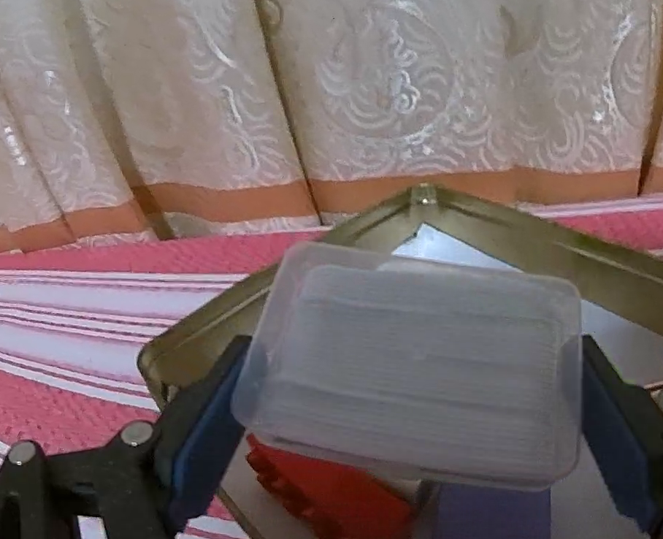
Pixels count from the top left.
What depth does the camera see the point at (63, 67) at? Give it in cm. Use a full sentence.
The z-distance from the camera to the point at (63, 67) is 28.0 cm.
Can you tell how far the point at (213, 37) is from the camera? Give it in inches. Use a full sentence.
The range from the camera to the point at (213, 37) is 10.2 in.
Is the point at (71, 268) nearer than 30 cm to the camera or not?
No
